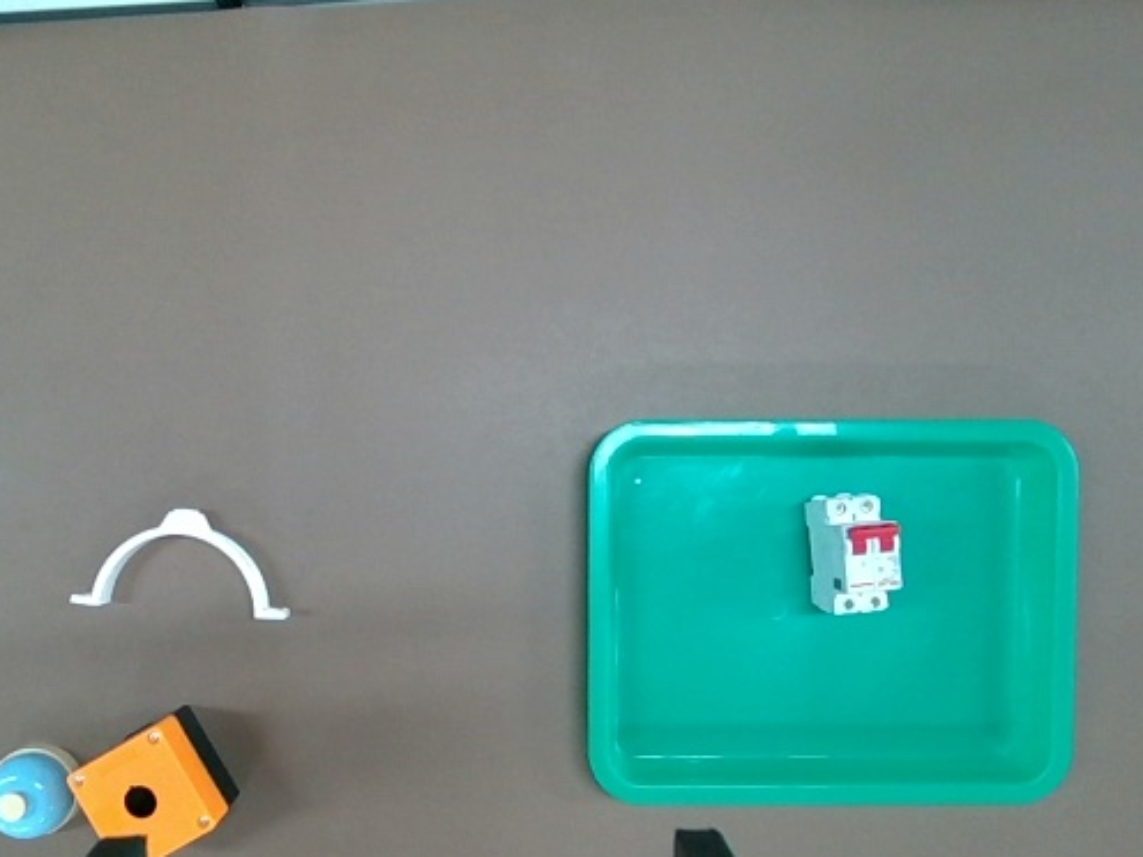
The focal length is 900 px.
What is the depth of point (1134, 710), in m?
0.628
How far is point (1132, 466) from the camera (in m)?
0.623
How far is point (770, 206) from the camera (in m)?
0.622
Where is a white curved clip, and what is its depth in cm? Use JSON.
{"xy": [185, 521], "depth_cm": 62.4}
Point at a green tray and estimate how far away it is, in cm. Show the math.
Location: (733, 694)
Opposite edges: (588, 612), (1075, 612)
Size in pixels = 1075 - 588 = 487 px
Actual size ≈ 32.9 cm
Distance = focal length × actual size / size in pixels = 900 × 32.9 / 487 = 60.8 cm
